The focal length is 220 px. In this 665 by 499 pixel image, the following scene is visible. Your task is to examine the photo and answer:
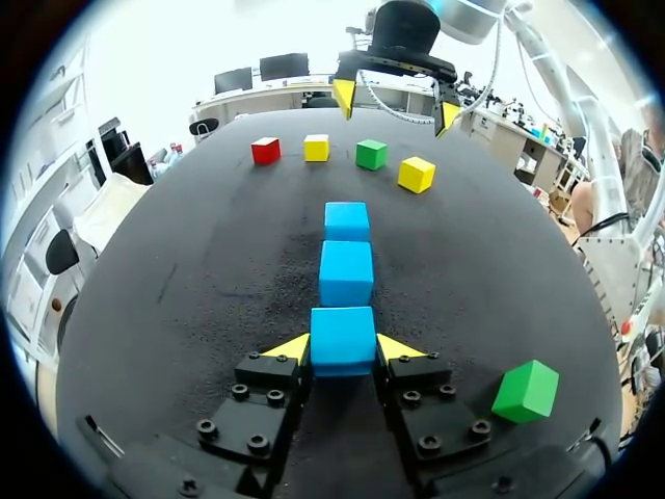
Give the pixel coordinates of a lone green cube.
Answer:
(525, 390)

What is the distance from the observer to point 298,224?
19.2cm

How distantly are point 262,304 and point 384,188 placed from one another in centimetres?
17.8

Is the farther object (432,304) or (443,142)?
(443,142)

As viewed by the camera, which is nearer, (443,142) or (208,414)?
(208,414)

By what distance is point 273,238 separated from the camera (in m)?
0.179

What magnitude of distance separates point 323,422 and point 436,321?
0.308 feet

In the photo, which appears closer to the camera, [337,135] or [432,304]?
[432,304]

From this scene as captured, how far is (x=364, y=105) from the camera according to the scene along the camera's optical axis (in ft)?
7.294

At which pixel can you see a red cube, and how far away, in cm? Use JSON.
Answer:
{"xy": [267, 151], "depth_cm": 26.5}

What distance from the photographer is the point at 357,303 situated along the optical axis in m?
0.133

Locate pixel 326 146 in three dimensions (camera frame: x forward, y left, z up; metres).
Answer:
(0.268, 0.021, 0.145)

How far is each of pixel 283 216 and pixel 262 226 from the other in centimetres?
2.2

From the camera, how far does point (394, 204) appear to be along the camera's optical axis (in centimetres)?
21.6

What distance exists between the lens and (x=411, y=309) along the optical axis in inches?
5.42

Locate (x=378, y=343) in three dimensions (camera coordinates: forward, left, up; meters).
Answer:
(0.096, -0.017, -0.042)

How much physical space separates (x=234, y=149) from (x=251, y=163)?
104mm

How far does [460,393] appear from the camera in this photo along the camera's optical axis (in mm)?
97

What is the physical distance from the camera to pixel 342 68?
0.160 m
